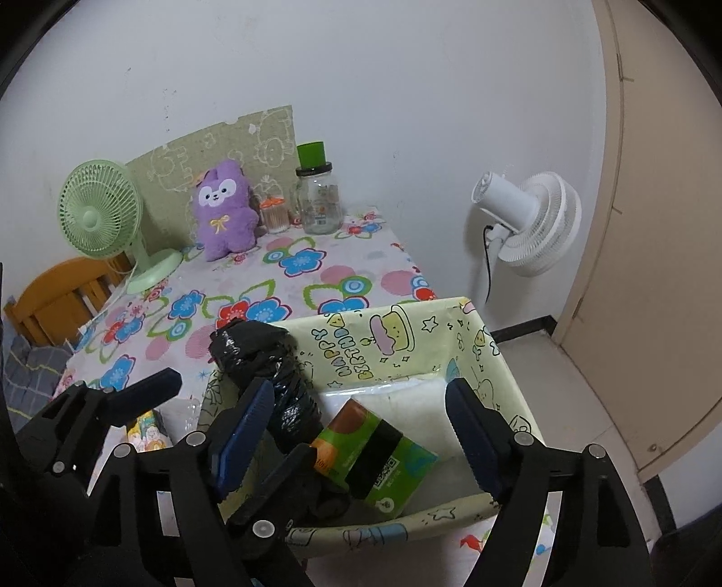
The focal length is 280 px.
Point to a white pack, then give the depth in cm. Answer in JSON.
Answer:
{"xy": [406, 402], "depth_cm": 22.2}

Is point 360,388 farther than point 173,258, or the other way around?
point 173,258

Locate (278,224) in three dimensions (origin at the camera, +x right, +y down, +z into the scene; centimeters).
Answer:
(-17.8, -18.9, 57.9)

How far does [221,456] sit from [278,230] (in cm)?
58.3

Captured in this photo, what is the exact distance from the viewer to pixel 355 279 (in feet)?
1.352

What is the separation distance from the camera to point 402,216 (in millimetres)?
706

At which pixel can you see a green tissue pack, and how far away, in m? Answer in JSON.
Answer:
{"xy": [384, 456], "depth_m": 0.155}

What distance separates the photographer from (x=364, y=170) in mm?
611

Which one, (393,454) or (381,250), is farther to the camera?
(381,250)

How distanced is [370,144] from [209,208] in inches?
15.44

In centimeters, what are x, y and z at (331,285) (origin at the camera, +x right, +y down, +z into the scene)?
(-4.0, -3.6, 40.7)

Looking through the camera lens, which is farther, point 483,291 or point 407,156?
point 483,291

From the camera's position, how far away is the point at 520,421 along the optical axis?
0.416ft

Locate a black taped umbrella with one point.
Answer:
(275, 375)

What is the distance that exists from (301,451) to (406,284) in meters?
0.318

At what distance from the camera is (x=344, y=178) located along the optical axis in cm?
61.6

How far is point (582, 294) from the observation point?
2.960 ft

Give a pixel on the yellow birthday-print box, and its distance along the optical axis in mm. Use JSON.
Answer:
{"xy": [456, 334], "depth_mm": 216}

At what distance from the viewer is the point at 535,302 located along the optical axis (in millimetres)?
1024

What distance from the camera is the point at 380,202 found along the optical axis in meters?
0.670

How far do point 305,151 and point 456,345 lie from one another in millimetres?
437

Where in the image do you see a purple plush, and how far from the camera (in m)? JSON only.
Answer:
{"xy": [224, 212], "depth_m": 0.495}
